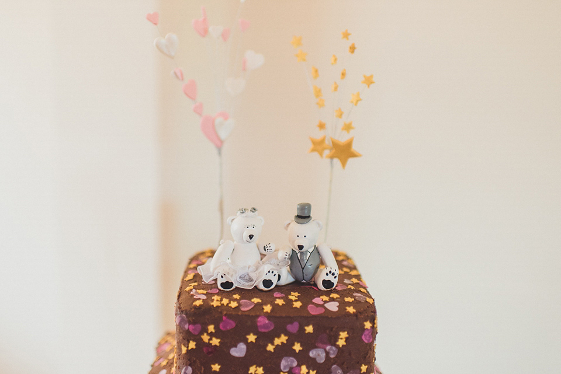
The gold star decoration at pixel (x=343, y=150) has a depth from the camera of 53.5 centimetres.
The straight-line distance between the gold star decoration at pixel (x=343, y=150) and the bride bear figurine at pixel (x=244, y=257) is 12.1 centimetres.
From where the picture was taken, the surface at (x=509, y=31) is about 56.7 centimetres away.
